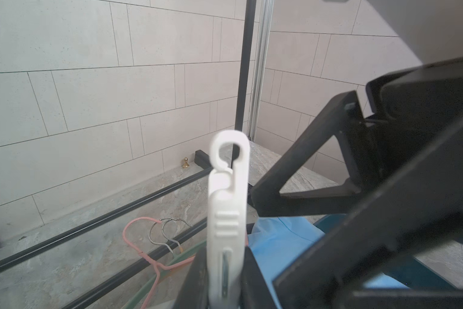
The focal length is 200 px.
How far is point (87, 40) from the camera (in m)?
0.439
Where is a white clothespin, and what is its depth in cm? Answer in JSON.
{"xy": [231, 236], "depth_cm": 6.8}
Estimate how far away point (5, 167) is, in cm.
41.7
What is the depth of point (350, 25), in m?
0.613
